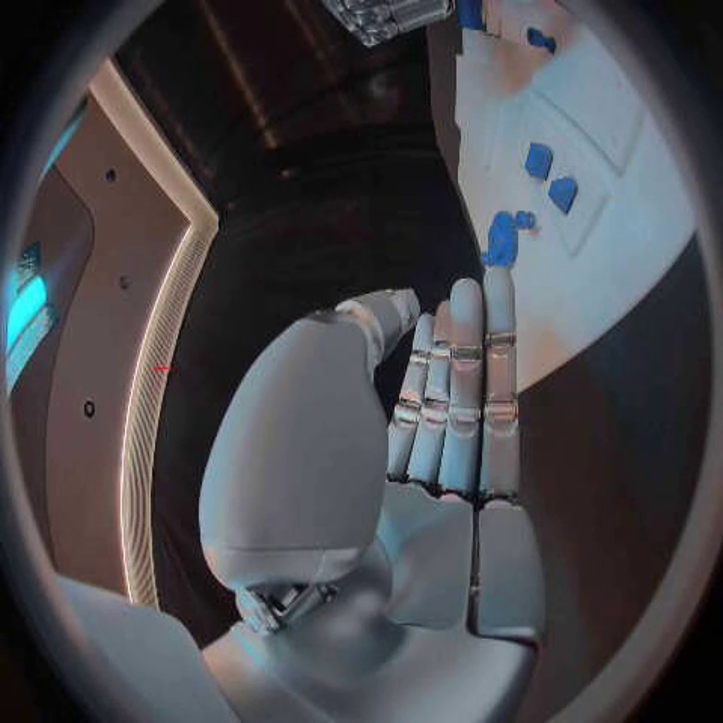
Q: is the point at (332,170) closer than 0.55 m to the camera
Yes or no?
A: No
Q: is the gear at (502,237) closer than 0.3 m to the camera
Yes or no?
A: Yes
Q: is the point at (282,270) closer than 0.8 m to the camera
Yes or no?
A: No
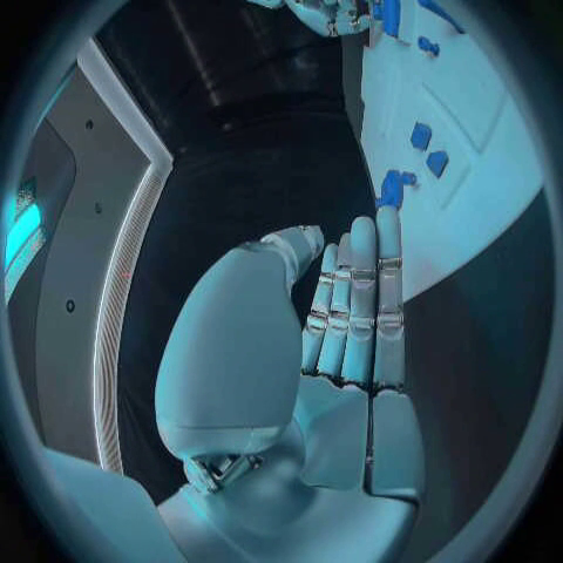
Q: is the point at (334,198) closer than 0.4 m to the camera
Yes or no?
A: No
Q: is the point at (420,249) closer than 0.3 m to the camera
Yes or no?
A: Yes
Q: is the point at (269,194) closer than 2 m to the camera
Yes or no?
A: Yes
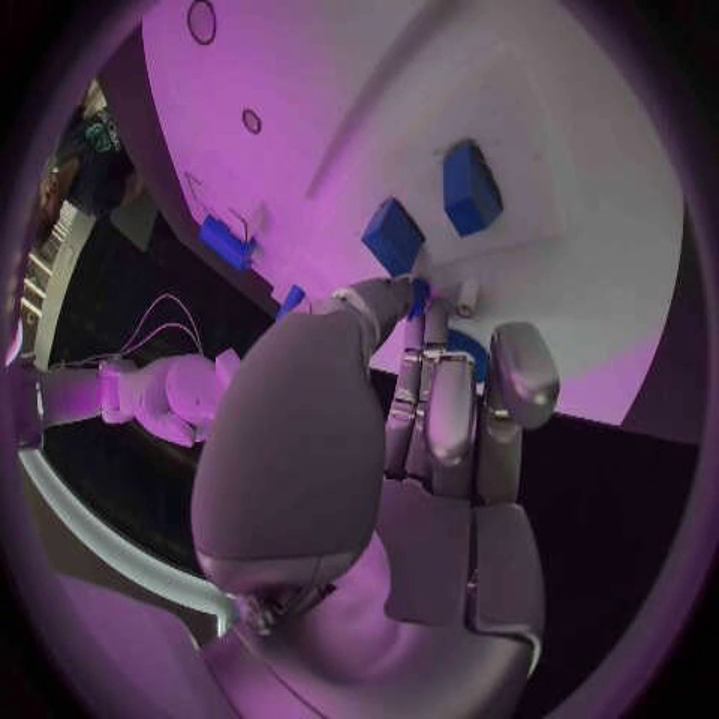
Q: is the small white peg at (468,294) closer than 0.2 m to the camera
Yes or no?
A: Yes
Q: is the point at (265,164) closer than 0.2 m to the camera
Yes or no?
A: Yes
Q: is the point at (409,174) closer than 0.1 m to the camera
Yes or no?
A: Yes
